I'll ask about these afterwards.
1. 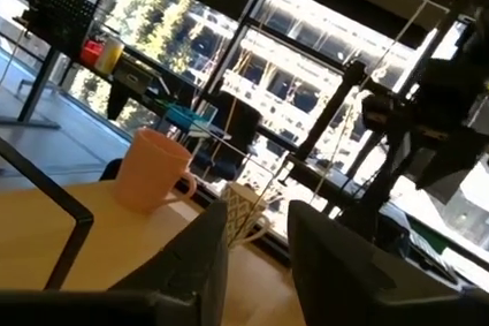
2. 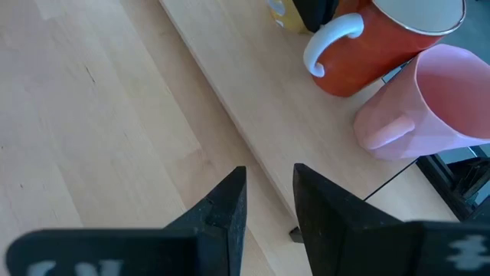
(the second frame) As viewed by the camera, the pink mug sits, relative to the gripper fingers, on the right.
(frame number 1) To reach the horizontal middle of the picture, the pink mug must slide right.
